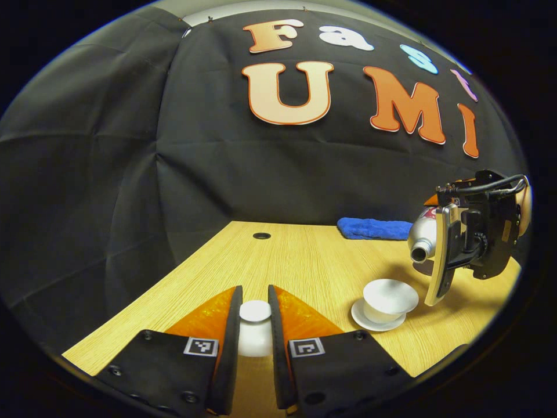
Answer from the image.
How much is the distance from the wooden table at column 297, row 260 to the blue cloth at column 373, row 228? No need to be exact. Answer in a sentence. Measured in 3D, the distance from the wooden table at column 297, row 260 to the blue cloth at column 373, row 228 is 30 cm.
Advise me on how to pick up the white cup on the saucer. Grip it gently by its sides and keep it upright.
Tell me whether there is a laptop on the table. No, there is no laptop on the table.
Which one is more in the foreground, the point at column 255, row 337 or the point at column 275, row 165? Answer in a sentence. Between the point at column 255, row 337 and the point at column 275, row 165, the one closer to the camera is the point at column 255, row 337.
Which is nearer in depth, the wooden table at column 297, row 260 or the blue cloth at column 373, row 228? Answer in a sentence. From the camera's viewpoint, the closer of the wooden table at column 297, row 260 and the blue cloth at column 373, row 228 is the wooden table.
please estimate depth for the point at column 285, row 88
No need to be exact. Answer in a sentence. Judging by eye, the point at column 285, row 88 is 51 cm from the camera.
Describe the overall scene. A gripper with black and orange fingers reaches over a light wooden table, with a small white object between its fingers. A white cup on a saucer, a blue cloth and another gripper-like device holding a bottle-like object are on the right. Behind the table hangs a black fabric backdrop with large decorative letters on it.
